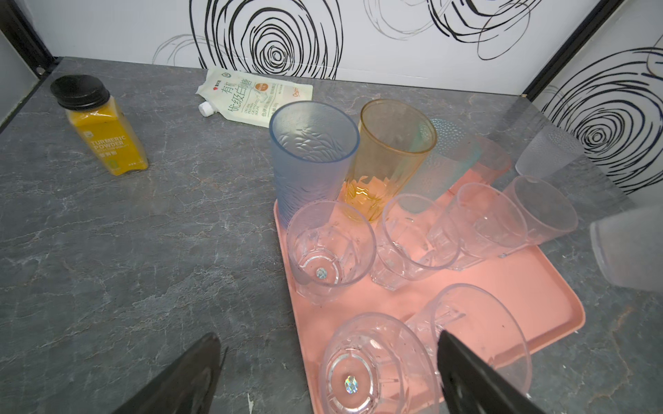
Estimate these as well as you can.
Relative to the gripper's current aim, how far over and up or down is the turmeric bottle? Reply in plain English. 9.8 inches left and 2.4 inches up should do it.
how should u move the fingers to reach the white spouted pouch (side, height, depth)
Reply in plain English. It needs 6.0 inches left, 2.8 inches up and 16.4 inches forward.
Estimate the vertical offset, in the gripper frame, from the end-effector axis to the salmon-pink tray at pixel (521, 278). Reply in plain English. The gripper's vertical error to the salmon-pink tray at pixel (521, 278), expressed in its own frame, is 5.7 inches down.
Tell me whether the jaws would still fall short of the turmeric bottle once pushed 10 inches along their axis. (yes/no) No
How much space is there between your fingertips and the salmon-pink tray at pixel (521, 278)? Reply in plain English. Around 14.6 inches, I'd say.
